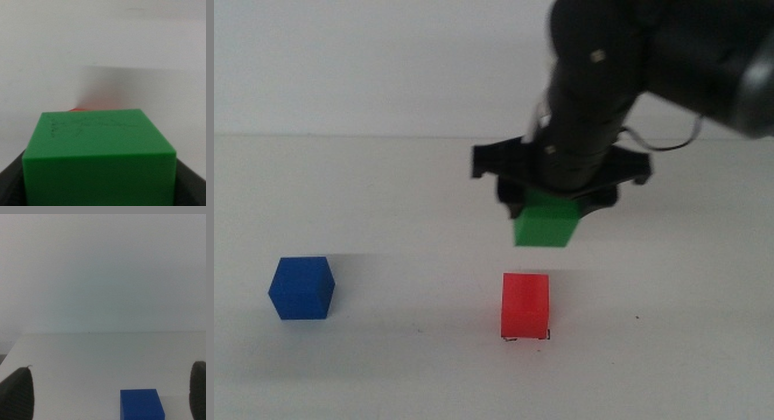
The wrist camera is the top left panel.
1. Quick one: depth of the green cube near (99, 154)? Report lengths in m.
0.084 m
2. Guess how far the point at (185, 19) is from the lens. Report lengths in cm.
26.8 cm
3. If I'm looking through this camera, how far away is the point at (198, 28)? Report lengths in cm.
26.9 cm
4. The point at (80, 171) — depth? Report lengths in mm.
84 mm
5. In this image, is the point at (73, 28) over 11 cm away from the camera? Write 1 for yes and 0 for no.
1
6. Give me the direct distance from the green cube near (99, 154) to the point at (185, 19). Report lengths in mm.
226 mm
